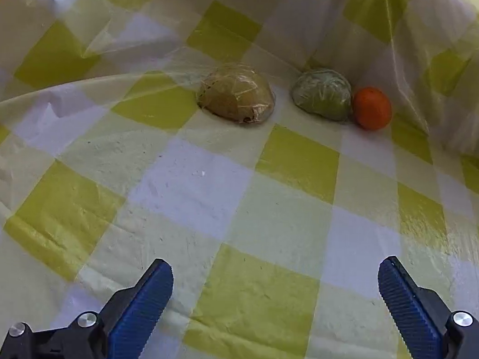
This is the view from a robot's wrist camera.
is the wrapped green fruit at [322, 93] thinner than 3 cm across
no
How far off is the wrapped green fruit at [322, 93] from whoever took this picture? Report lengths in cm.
23.1 cm
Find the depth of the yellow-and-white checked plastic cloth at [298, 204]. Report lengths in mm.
176 mm
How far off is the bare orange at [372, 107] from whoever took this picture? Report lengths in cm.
24.1 cm
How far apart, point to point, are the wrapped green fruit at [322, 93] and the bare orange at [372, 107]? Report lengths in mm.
50 mm
